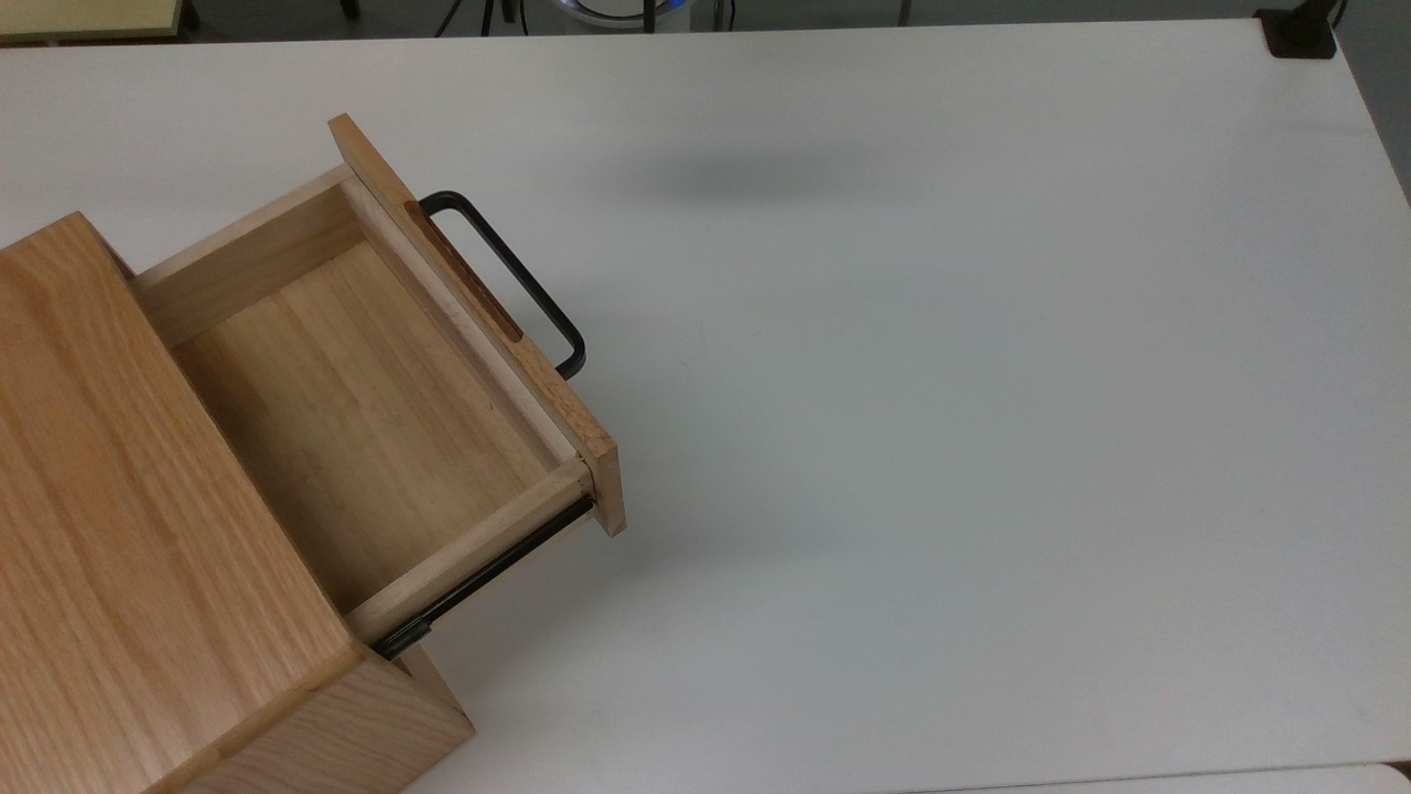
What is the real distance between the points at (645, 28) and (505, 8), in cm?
9.2
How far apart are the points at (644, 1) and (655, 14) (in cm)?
1.6
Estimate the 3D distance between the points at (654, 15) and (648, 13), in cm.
0.7
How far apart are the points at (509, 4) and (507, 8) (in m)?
0.003
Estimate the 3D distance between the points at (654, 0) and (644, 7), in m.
0.008
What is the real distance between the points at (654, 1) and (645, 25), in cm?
1.8
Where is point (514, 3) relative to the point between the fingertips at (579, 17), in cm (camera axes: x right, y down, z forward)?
-4.2, -0.6, -0.7
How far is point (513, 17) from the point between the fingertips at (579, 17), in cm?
4.4
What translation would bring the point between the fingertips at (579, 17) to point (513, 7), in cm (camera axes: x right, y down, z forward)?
-4.2, -0.2, -1.1
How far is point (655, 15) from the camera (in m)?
0.647
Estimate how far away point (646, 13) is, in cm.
64.1
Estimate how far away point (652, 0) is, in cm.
63.1
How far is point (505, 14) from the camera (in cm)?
64.9
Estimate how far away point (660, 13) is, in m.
0.645
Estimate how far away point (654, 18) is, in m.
0.649
